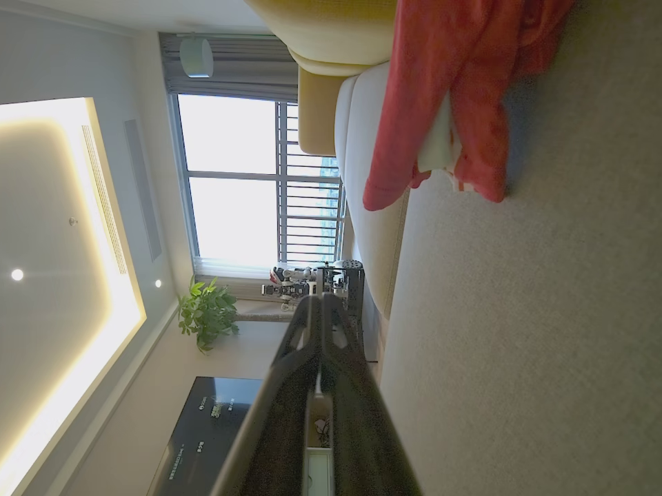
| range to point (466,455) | 27 centimetres |
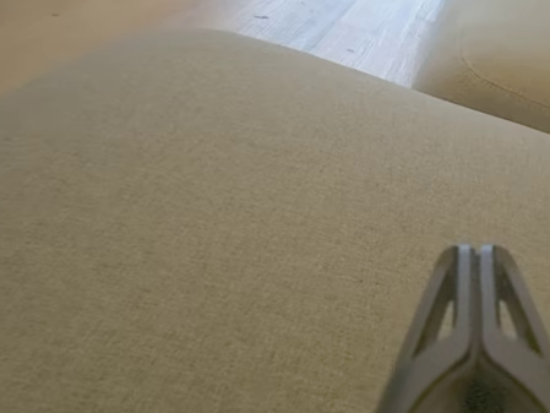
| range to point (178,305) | 26 centimetres |
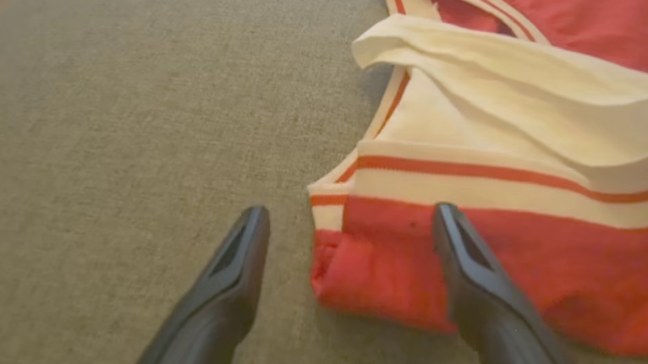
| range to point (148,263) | 13 centimetres |
